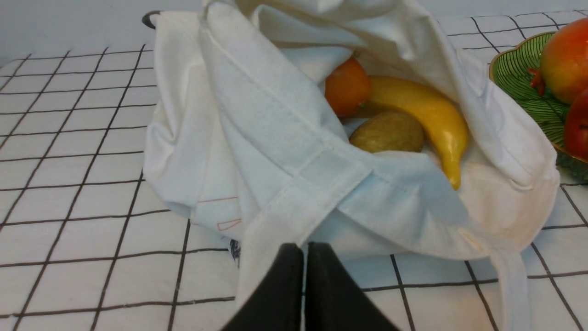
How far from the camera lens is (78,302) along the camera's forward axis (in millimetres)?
279

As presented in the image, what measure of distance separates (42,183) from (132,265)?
0.140 meters

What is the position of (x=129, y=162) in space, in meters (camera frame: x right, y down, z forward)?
(-0.155, -0.008, 0.386)

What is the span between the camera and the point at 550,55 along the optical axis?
14.67 inches

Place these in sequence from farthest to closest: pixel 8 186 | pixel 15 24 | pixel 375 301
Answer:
pixel 15 24 → pixel 8 186 → pixel 375 301

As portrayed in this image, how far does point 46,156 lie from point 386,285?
335 millimetres

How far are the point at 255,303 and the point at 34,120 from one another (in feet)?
1.500

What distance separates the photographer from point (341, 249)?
24.1 cm

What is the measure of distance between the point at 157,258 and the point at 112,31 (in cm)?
37.9

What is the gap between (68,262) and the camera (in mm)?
304

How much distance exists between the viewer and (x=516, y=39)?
1.706 feet

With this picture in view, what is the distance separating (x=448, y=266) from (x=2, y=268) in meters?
0.317

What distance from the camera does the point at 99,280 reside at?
29.2 centimetres

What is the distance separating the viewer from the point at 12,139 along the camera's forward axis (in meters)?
0.419

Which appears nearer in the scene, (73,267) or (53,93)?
(73,267)

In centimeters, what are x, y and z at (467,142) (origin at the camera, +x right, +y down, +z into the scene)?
(12.7, -2.1, 30.9)

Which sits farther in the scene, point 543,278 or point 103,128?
point 103,128

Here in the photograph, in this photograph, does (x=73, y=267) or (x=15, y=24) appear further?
(x=15, y=24)

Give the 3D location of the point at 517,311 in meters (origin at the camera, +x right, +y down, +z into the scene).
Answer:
(0.129, 0.082, 0.243)

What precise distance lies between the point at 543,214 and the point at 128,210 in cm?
30.5

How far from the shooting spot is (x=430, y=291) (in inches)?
10.50

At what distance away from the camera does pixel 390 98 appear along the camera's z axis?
1.060 ft

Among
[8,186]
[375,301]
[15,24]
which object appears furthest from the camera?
[15,24]
